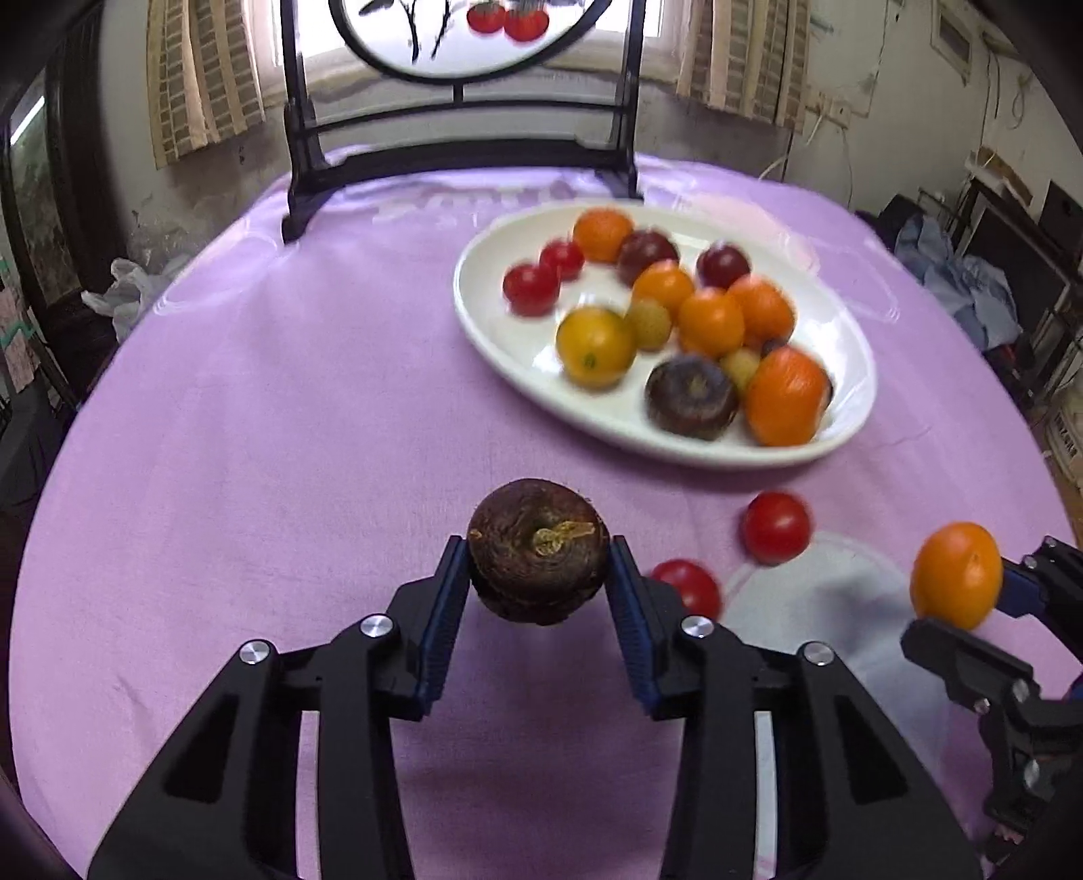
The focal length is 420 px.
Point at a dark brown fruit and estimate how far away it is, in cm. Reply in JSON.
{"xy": [539, 559], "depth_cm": 10.9}
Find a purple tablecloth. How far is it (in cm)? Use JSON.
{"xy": [271, 420], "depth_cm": 18.2}
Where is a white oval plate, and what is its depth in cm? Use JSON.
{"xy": [857, 407], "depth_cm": 16.5}
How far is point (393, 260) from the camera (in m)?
0.271
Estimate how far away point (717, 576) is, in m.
0.148
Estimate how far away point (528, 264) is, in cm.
21.7
